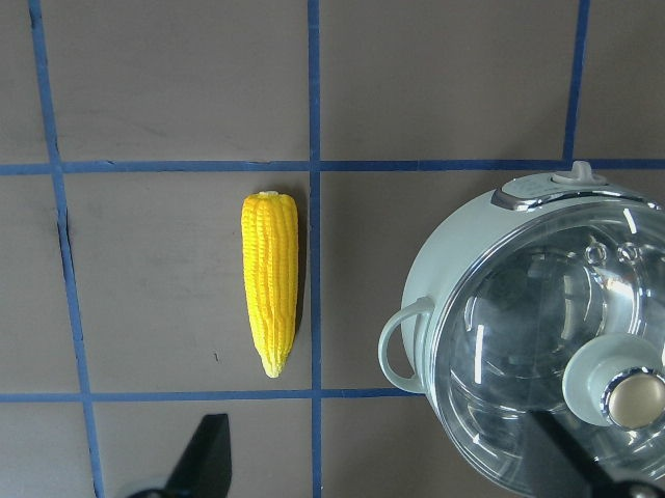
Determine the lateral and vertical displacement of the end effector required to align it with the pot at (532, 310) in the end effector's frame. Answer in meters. It's 0.164 meters right and 0.025 meters down.
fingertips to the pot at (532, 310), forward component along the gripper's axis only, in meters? I'd say 0.268 meters.
